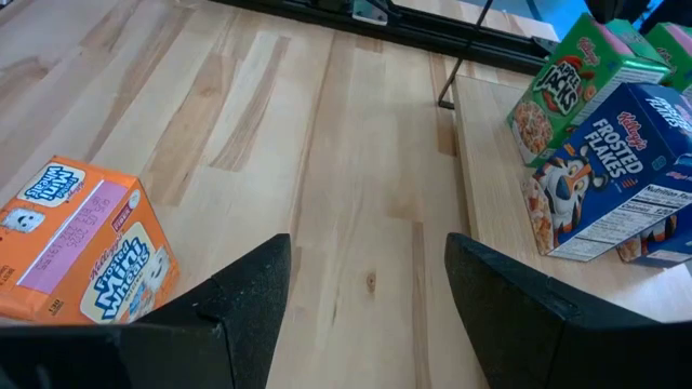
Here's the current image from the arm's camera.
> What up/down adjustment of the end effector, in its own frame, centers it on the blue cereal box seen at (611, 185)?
down: 0.021 m
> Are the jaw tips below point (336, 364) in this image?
no
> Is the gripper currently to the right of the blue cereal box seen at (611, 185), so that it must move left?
no
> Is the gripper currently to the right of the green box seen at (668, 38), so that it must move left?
no
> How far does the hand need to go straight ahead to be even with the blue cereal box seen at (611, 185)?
roughly 0.120 m
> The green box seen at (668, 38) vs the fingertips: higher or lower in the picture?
higher
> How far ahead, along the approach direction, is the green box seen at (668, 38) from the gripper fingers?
roughly 0.223 m
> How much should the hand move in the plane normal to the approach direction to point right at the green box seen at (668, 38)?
right: 0.261 m and up: 0.073 m
